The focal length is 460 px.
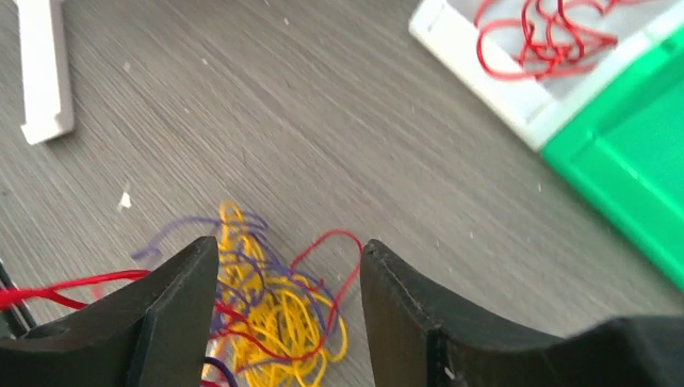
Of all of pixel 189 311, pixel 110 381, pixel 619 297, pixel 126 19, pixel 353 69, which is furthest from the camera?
pixel 126 19

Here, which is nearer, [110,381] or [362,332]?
[110,381]

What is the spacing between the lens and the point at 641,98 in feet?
0.924

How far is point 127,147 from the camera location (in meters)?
0.341

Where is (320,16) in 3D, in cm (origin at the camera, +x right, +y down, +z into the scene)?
(-1.8, -14.1, 36.7)

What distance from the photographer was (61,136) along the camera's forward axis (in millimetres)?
351

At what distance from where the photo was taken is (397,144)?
32.2 cm

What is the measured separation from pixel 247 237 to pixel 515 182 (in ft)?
0.580

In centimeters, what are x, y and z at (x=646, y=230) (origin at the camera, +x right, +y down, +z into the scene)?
(15.7, 1.9, 25.4)

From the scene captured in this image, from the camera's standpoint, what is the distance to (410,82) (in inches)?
13.32

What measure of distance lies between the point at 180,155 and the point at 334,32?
0.152 meters

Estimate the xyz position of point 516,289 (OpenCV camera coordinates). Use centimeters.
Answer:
(10.1, 5.6, 28.2)

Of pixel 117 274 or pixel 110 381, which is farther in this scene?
pixel 117 274

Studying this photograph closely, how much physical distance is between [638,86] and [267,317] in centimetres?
23.8

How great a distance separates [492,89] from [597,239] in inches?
4.27

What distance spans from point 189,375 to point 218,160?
0.239 meters

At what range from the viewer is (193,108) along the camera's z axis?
0.348 metres

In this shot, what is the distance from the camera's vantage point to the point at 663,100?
312mm

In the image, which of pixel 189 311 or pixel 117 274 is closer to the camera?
pixel 189 311

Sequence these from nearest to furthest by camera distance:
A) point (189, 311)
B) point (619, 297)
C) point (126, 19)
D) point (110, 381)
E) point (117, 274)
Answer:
point (110, 381), point (189, 311), point (619, 297), point (117, 274), point (126, 19)

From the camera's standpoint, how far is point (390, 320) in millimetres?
103

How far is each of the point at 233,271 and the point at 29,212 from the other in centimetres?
17.5

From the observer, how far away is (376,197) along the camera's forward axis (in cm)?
30.9
